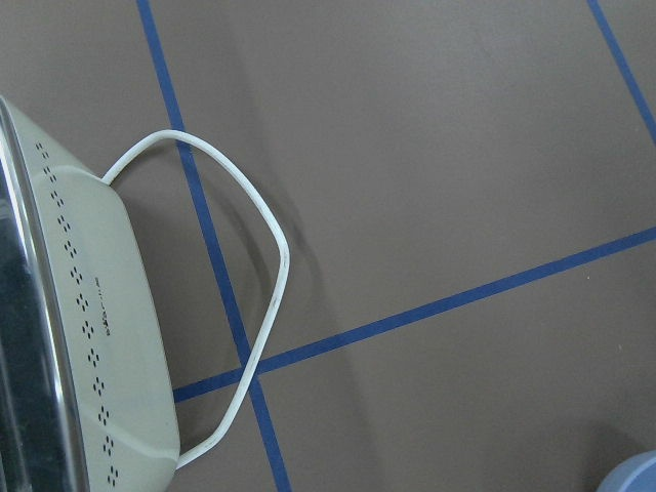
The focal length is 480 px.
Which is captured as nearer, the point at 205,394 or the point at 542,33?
the point at 205,394

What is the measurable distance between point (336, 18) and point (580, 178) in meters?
0.260

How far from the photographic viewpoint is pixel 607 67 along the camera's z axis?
438 millimetres

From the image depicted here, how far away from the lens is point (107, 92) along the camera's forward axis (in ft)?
1.332

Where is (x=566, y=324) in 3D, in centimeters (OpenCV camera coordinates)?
(19.7, 6.3, 39.2)

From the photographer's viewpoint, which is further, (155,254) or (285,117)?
(285,117)

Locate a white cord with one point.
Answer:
(271,313)

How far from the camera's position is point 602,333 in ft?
1.288

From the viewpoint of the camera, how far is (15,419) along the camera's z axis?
0.184 metres

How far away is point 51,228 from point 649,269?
44.4 cm

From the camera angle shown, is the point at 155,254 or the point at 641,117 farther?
the point at 641,117

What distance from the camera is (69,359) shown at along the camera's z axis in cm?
20.1

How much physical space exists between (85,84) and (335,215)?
242 millimetres

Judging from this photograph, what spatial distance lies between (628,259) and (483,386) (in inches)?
6.66

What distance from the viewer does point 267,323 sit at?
35.9 centimetres

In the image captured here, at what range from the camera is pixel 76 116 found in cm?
40.1

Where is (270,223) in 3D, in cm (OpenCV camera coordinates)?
(-4.5, -1.9, 36.7)

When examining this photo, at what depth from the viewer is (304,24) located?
1.407 ft
